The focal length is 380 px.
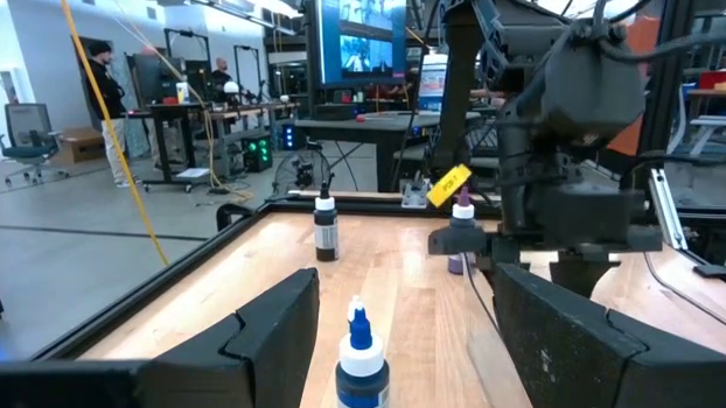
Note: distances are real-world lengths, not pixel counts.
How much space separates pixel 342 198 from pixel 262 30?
5.17 m

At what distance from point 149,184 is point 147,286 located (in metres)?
4.10

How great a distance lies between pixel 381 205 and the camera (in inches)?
30.08

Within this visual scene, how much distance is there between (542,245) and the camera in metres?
0.29

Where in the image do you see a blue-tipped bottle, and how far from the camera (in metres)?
[360, 367], 0.225 metres

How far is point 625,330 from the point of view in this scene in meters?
0.06

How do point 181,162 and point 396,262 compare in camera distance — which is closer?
point 396,262

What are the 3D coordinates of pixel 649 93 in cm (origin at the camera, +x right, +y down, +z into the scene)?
(48.3, -18.6, 62.5)

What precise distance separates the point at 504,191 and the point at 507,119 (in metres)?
0.06

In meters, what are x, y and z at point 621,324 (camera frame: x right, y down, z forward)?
(0.047, 0.022, 0.067)

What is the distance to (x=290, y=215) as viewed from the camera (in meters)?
0.77

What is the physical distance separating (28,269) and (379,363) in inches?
115.92

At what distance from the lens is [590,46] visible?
0.772 ft

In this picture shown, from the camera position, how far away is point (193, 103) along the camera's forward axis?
3.56 m

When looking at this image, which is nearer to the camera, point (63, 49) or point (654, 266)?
point (654, 266)

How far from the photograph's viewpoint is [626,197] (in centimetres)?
23.8

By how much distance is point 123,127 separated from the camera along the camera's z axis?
4.87 metres

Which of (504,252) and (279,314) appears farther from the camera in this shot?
(504,252)
